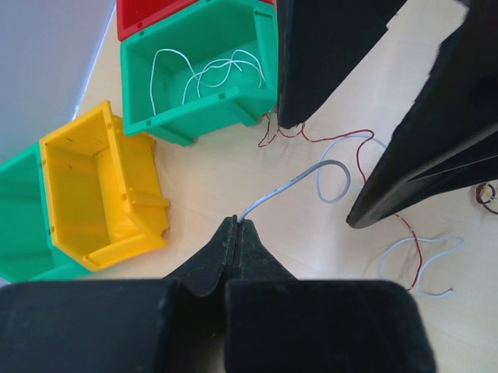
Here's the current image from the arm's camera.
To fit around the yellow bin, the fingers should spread thirteen centimetres.
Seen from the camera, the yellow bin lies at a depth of forty-three centimetres.
